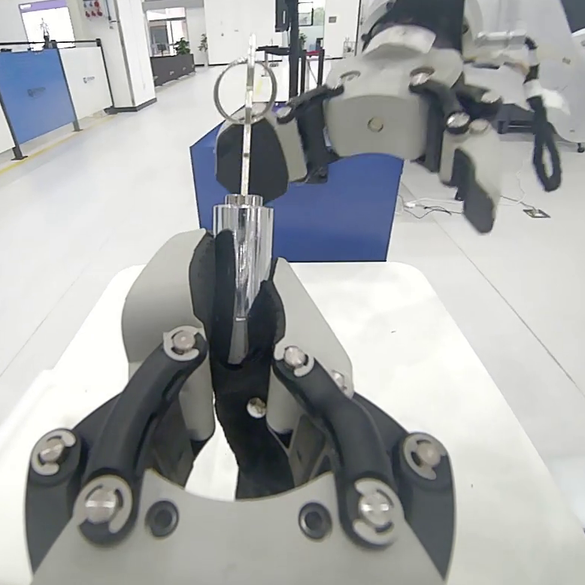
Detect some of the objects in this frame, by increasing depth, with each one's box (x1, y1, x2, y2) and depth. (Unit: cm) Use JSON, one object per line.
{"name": "blue barrier panel", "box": [190, 129, 403, 262], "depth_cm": 71.1}
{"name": "white barrier panel", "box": [59, 47, 113, 117], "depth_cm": 504.4}

